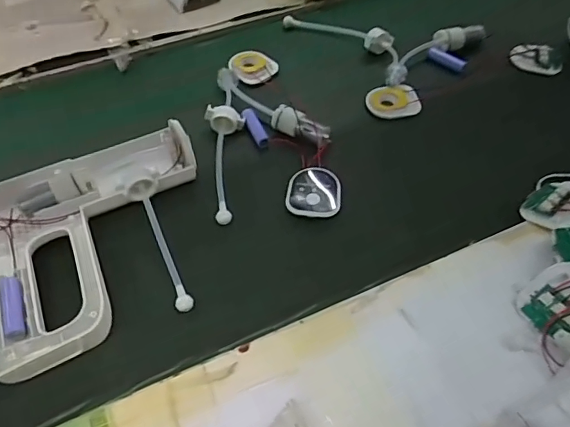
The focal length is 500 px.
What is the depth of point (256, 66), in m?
0.584
